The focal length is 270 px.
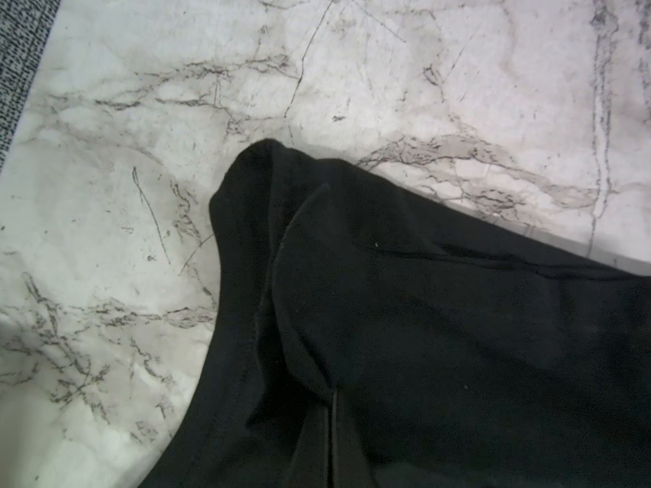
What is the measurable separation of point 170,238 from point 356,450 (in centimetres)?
14.5

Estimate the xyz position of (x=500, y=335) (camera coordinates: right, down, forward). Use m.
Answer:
(0.084, 0.041, 0.130)

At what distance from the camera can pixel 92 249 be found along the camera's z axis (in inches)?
6.42

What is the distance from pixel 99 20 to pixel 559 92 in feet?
0.938

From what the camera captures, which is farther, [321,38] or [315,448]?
[321,38]

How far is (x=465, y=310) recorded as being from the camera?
0.132m

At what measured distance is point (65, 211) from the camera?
0.167 meters

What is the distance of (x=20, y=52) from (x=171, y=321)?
0.195 metres

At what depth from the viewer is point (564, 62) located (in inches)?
6.08

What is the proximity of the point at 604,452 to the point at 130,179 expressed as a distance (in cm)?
27.7

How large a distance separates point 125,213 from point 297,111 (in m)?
0.118

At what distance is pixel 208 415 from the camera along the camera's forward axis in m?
0.139

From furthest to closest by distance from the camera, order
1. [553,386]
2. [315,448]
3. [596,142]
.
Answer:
[596,142] > [553,386] > [315,448]

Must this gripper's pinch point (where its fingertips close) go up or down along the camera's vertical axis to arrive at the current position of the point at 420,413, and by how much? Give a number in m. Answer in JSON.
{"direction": "down", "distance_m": 0.023}

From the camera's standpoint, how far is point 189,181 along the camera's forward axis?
0.163 m

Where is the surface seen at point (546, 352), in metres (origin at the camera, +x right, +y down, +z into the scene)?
(0.104, 0.048, 0.127)

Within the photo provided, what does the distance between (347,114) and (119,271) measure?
15.9 cm

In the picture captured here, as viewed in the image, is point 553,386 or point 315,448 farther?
point 553,386

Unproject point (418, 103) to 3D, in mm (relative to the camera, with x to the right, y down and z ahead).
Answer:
(54, -75, 158)

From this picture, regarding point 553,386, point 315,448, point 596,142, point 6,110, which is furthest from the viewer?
point 6,110

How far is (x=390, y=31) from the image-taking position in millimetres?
165

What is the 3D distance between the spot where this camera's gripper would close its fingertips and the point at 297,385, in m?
0.047

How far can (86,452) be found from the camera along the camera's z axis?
0.149 m

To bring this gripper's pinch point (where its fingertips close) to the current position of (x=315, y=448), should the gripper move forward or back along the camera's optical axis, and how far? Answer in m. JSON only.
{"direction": "back", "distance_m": 0.028}

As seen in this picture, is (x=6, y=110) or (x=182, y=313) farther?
(x=6, y=110)

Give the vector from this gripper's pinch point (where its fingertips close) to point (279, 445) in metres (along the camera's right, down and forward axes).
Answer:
(-0.012, -0.003, -0.025)

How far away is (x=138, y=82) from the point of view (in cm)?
17.4
